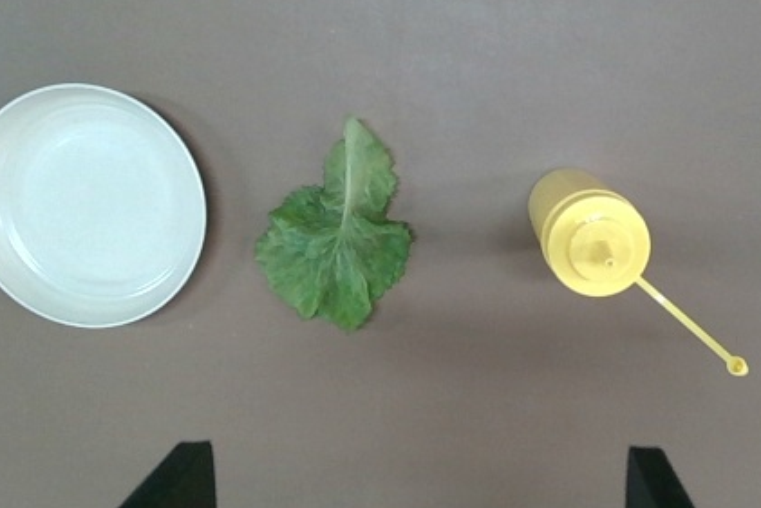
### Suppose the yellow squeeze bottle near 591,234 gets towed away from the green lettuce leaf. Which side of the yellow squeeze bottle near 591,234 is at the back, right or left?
left

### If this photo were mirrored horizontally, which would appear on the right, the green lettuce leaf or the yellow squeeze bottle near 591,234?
the green lettuce leaf

